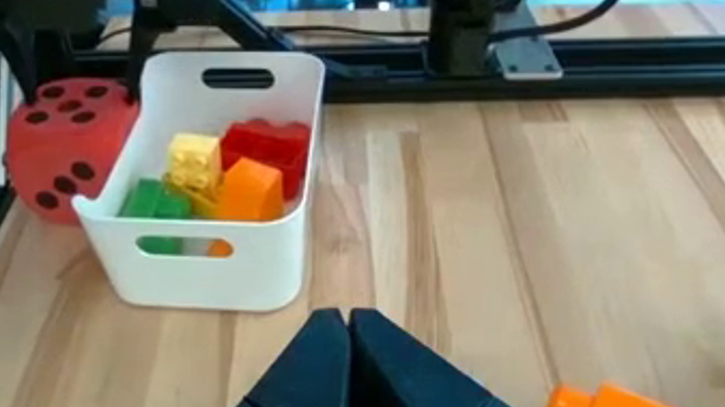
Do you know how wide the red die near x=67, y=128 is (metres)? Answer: 0.073 metres
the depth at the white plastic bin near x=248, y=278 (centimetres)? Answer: 41.8 centimetres
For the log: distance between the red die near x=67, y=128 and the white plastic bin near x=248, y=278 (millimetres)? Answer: 164 millimetres
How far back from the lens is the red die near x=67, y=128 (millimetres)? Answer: 467 millimetres
